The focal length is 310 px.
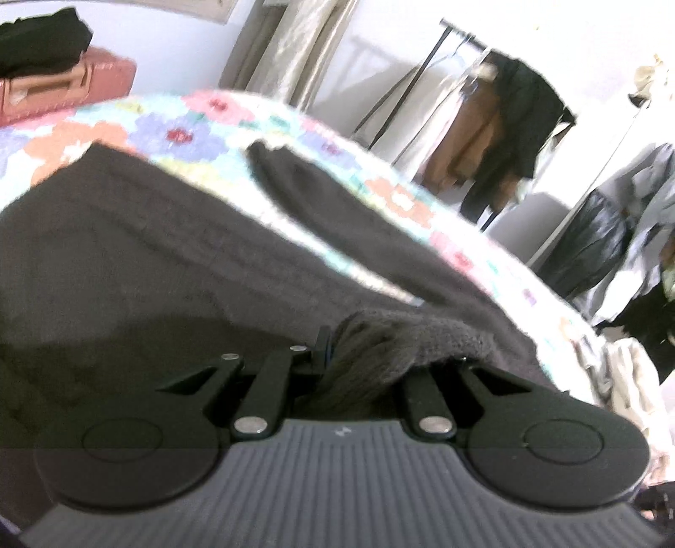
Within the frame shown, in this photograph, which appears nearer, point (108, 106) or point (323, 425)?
point (323, 425)

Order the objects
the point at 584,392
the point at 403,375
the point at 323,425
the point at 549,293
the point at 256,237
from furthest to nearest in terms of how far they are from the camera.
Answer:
the point at 549,293
the point at 584,392
the point at 256,237
the point at 403,375
the point at 323,425

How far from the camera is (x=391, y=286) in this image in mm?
388

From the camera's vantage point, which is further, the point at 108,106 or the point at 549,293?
the point at 549,293

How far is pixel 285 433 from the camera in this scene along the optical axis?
6.0cm

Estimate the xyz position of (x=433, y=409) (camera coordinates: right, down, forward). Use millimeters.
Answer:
(21, 34, 66)

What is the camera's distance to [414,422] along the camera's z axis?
0.203 feet

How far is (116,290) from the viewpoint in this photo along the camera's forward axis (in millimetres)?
187

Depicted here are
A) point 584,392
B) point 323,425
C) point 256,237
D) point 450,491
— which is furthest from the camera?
point 584,392

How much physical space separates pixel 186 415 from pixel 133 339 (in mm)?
151

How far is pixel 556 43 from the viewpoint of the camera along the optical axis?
89.7 cm

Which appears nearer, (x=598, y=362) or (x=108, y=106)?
(x=108, y=106)

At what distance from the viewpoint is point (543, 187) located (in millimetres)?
1270

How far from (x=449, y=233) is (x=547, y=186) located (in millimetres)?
1008

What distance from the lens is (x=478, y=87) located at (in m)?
0.884

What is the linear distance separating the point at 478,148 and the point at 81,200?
1117 millimetres

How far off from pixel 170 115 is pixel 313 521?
1.886ft

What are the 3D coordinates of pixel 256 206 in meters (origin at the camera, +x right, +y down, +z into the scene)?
(-0.105, -0.072, 0.376)

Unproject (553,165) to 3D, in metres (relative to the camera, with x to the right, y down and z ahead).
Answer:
(1.014, -0.474, 1.207)

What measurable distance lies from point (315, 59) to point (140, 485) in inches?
52.94

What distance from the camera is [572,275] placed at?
1057 millimetres

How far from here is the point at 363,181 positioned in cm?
62.8

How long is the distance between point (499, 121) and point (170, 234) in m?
1.079
